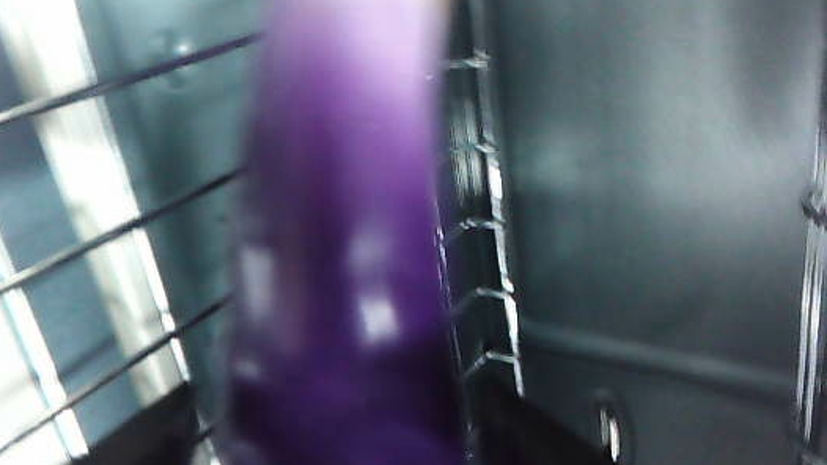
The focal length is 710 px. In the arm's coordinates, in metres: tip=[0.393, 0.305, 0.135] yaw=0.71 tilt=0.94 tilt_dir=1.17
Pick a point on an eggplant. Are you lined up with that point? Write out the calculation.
Eggplant: at (348, 330)
Spot straight below the gripper: (342, 402)
Gap right in the image ≈ -0.009 m
Gap up in the image ≈ 0.014 m
Image right, in the arm's axes = (cos(yaw), sin(yaw)) = (cos(0.71), sin(0.71)) = (0.758, 0.652)
Image up, in the arm's axes = (-sin(yaw), cos(yaw)) = (-0.652, 0.758)
Move = gap right × image right + gap up × image up = -0.009 × (0.758, 0.652) + 0.014 × (-0.652, 0.758) = (-0.016, 0.005) m
Goal = tip + move = (0.393, 0.305) + (-0.016, 0.005) = (0.377, 0.310) m
Length of the move = √((-0.016)² + 0.005²) = 0.017 m
Lined up (within 0.02 m)? 0.017 < 0.02, so yes
